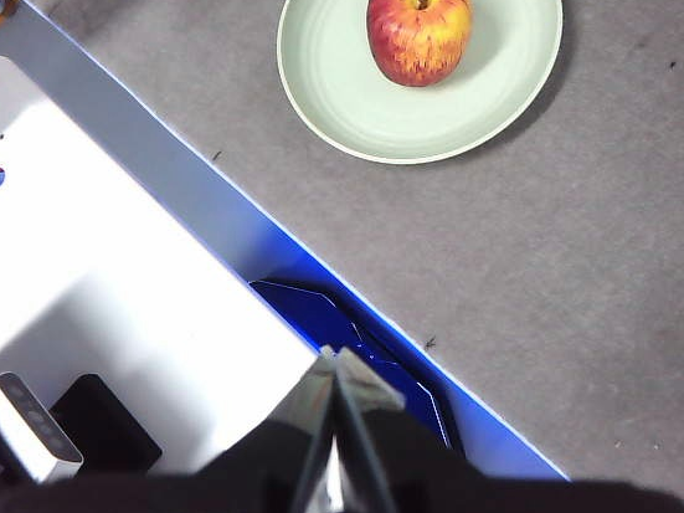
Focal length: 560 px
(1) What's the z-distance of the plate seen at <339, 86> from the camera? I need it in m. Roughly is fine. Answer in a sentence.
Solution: The depth is 0.43 m.
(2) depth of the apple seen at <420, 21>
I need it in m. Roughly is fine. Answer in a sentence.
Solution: The camera is 0.35 m from the apple seen at <420, 21>.
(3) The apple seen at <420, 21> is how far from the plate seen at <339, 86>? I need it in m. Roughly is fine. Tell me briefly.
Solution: About 0.09 m, straight-line.
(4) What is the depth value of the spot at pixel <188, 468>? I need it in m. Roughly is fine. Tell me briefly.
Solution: Looks like 0.40 m.
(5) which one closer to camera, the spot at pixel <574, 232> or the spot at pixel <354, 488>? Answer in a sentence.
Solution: The spot at pixel <354, 488> is closest.
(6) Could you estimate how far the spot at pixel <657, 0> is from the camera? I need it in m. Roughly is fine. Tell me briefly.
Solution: Roughly 0.39 m.
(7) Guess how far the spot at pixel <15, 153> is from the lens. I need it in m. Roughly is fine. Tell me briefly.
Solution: Estimated at 0.49 m.
